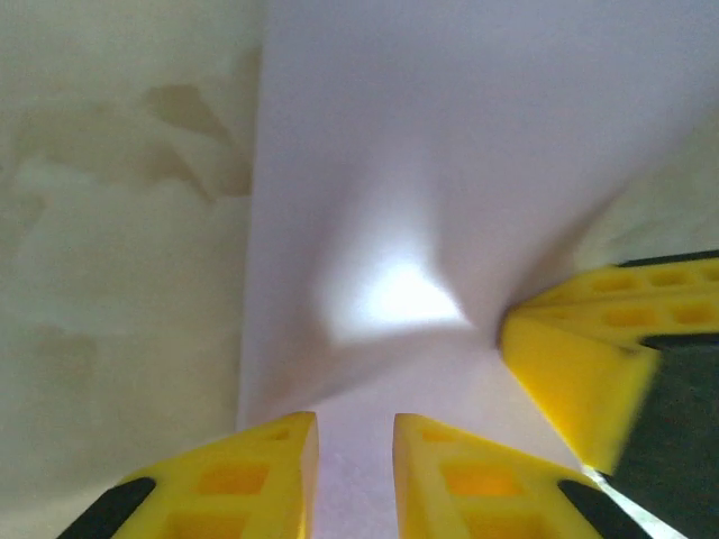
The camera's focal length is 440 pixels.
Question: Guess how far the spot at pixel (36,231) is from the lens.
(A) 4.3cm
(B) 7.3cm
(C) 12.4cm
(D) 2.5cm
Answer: B

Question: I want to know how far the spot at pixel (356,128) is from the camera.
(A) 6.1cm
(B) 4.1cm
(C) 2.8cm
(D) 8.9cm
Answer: D

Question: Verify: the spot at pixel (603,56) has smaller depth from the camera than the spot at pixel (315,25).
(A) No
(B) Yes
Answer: A

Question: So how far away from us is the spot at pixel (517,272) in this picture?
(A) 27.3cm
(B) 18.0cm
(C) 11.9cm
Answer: C

